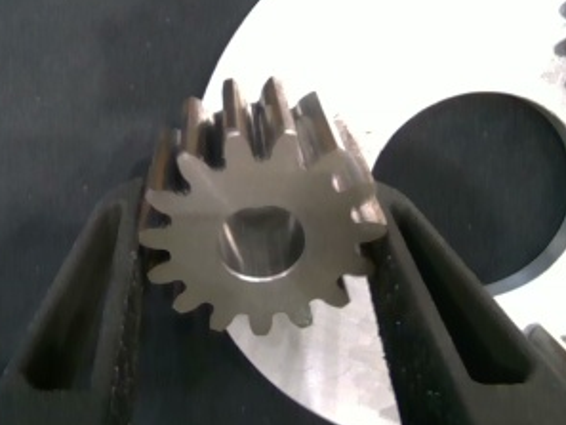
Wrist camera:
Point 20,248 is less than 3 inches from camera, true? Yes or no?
no

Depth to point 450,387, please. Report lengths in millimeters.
81 millimeters

